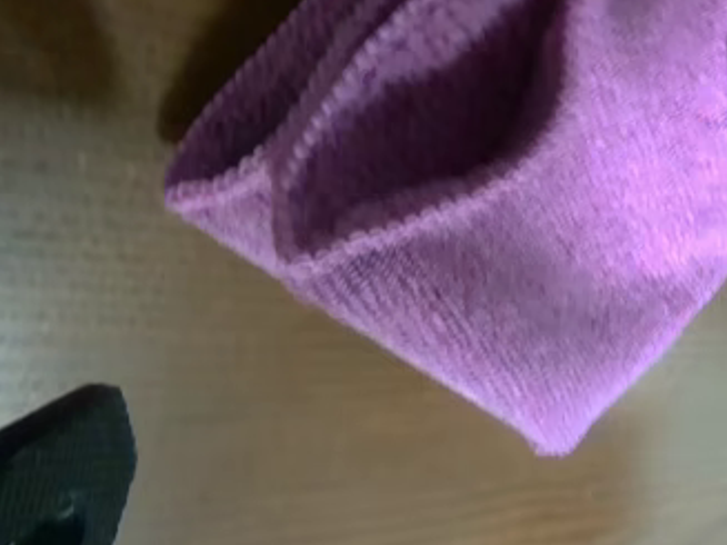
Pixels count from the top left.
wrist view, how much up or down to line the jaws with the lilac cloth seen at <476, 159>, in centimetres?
2.0 cm up

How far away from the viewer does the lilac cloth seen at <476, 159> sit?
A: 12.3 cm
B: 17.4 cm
A

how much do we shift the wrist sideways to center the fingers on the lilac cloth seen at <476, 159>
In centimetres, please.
0.5 cm right

